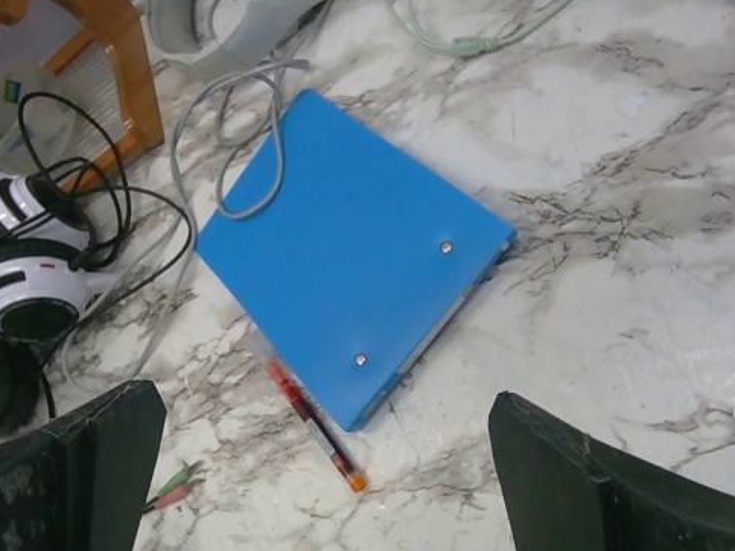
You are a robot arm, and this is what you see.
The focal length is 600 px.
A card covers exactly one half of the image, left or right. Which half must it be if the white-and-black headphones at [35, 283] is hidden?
left
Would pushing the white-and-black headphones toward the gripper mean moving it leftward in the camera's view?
no
